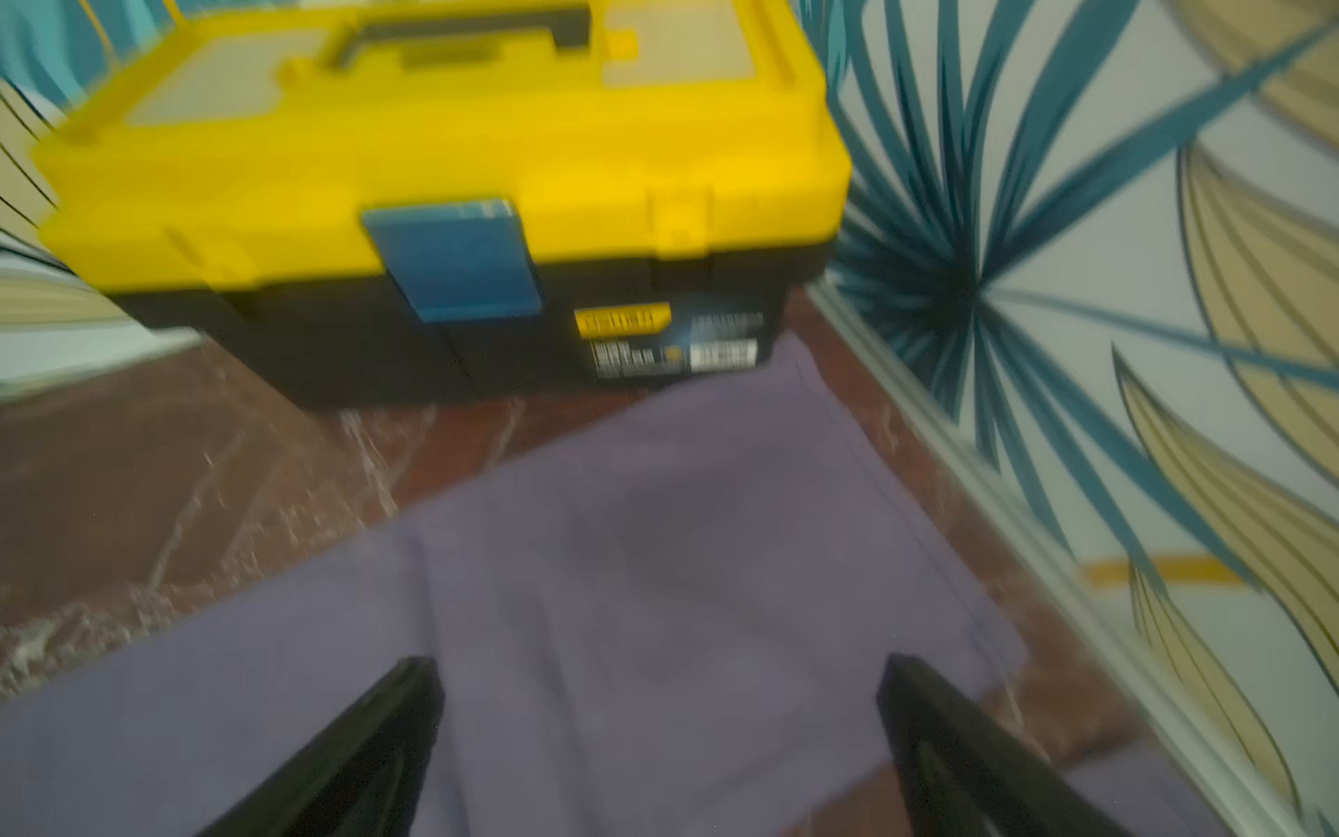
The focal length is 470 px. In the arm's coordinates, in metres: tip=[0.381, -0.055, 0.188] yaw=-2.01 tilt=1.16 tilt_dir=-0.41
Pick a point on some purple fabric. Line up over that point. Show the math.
Purple fabric: pixel (662, 594)
Going straight down, the gripper lands at: (682, 771)
Offset right in the image ≈ -0.008 m
Offset up in the image ≈ 0.077 m
Image right, in the arm's axes = (cos(yaw), sin(yaw)) = (cos(-2.01), sin(-2.01)) = (-0.425, -0.905)
Image up, in the arm's axes = (-sin(yaw), cos(yaw)) = (0.905, -0.425)
Move = offset right × image right + offset up × image up = -0.008 × (-0.425, -0.905) + 0.077 × (0.905, -0.425) = (0.073, -0.025) m
New position = tip + move = (0.381, -0.055) + (0.073, -0.025) = (0.454, -0.080) m
Length of the move = √(0.073² + (-0.025)²) = 0.077 m
Already lined up (within 0.02 m)? 0.077 ≥ 0.02, so no
